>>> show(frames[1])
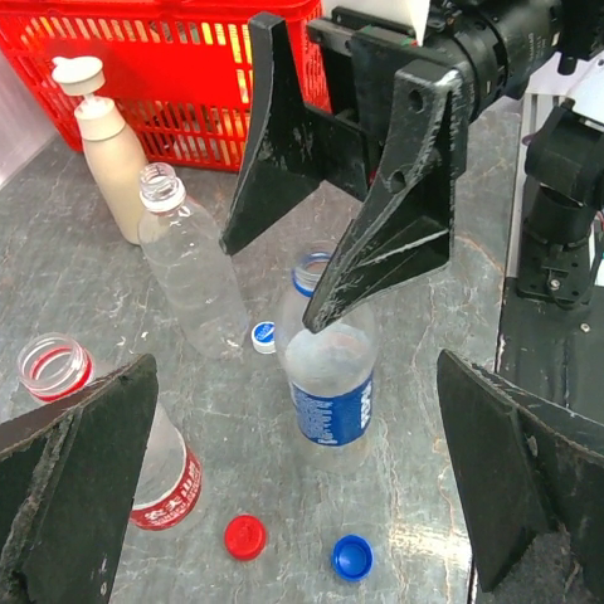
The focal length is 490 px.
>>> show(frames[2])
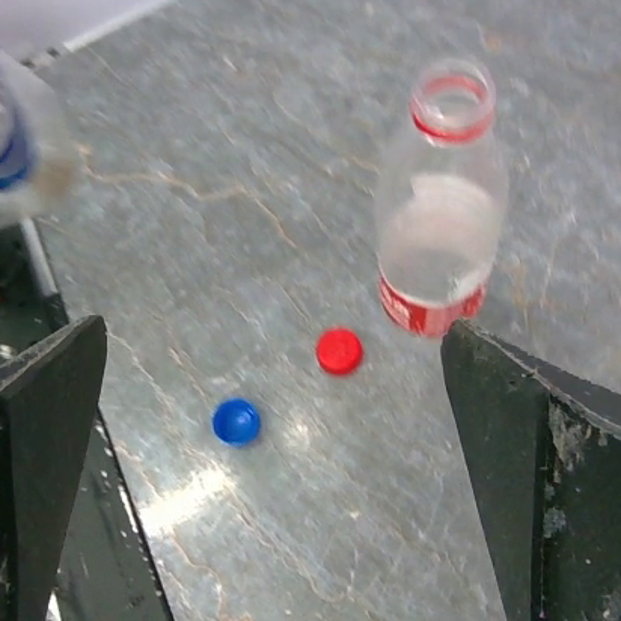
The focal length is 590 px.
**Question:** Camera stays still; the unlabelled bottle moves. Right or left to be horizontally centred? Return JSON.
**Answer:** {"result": "left"}

